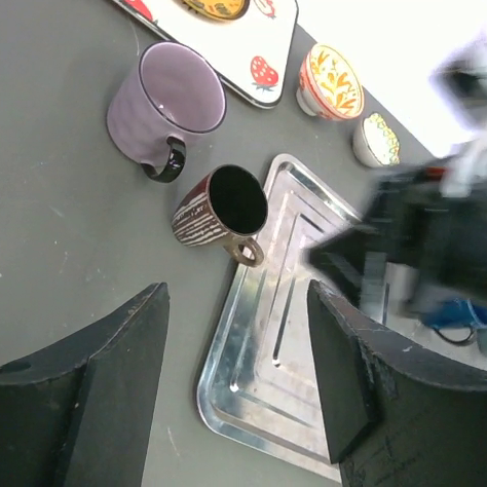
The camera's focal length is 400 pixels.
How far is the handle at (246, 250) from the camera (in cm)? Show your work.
True size ≈ 2.7 cm
Edge pixels: (237, 260), (256, 242)
Size in the image = √((256 - 237)² + (260 - 242)²) = 26 px
Depth = focal length × true size / size in the image = 400 × 2.7 / 26 = 41.5 cm
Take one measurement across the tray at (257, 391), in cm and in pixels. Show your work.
True size ≈ 35.1 cm
Edge pixels: (267, 452), (285, 154)
Size in the image = √((285 - 267)² + (452 - 154)²) = 299 px
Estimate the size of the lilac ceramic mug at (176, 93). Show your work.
True size ≈ 11.4 cm
Edge pixels: (126, 154), (205, 60)
Size in the image = √((205 - 126)² + (154 - 60)²) = 123 px
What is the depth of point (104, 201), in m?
0.37
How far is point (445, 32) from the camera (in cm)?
64.9
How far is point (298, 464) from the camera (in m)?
0.41
